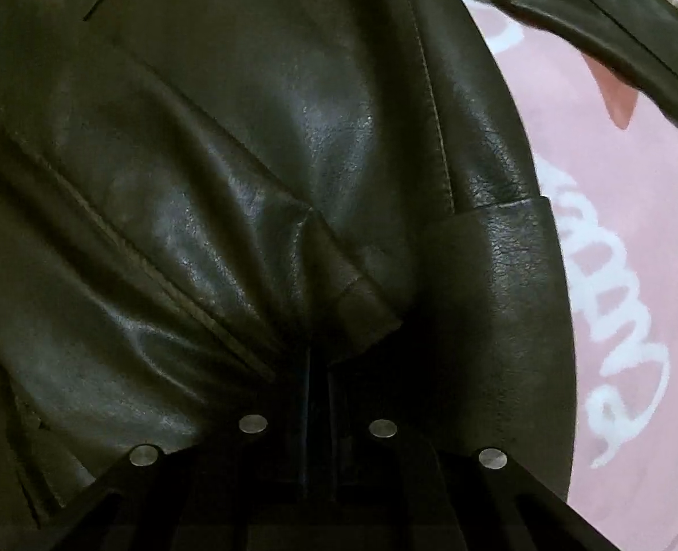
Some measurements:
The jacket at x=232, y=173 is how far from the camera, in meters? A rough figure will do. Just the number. 0.12
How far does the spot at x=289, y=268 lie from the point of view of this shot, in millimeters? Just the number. 122
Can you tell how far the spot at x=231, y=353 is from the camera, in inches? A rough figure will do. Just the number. 5
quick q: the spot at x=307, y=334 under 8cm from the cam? No
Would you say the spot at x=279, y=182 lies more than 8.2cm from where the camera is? Yes
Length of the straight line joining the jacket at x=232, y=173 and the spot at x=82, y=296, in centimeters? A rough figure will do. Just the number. 8
